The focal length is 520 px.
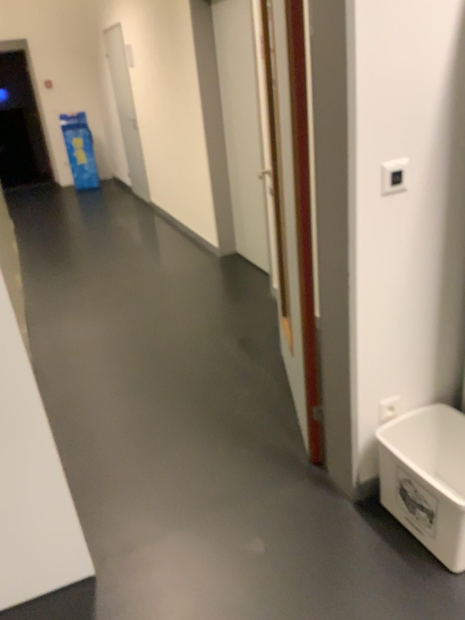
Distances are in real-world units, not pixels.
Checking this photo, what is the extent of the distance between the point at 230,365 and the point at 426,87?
1752 mm

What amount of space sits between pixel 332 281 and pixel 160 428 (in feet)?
3.91

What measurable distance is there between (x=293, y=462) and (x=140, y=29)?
14.6 ft

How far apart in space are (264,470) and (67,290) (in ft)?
8.28

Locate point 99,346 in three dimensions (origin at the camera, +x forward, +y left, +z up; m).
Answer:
(3.16, 0.80, -0.26)

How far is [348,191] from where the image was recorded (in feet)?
4.71

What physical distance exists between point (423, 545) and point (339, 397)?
52cm

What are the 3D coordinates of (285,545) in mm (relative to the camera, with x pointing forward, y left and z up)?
(1747, -181, -807)

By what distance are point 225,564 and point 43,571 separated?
1.90ft

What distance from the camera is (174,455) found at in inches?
87.0

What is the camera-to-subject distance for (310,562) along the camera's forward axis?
1.68 m

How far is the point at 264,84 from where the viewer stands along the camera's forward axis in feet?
6.07

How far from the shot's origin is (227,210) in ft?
14.3

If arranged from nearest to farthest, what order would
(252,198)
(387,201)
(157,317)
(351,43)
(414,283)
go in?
(351,43) < (387,201) < (414,283) < (157,317) < (252,198)

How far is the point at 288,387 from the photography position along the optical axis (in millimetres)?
2547

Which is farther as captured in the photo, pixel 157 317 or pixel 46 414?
pixel 157 317

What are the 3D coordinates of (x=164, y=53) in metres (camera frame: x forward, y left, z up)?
(4.55, 0.58, 2.17)

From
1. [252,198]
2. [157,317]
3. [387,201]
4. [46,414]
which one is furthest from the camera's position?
[252,198]

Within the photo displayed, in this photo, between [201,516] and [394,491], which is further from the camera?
[201,516]

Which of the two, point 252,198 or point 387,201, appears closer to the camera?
point 387,201

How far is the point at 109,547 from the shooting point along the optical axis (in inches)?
71.1

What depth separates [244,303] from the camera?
3.55 m

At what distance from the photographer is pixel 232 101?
12.5ft
